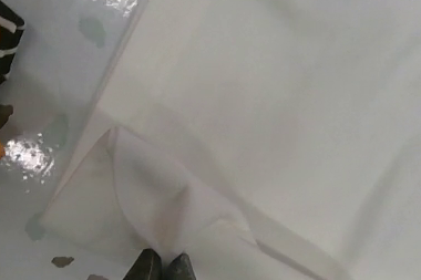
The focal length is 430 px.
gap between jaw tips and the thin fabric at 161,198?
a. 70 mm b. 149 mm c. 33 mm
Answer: c
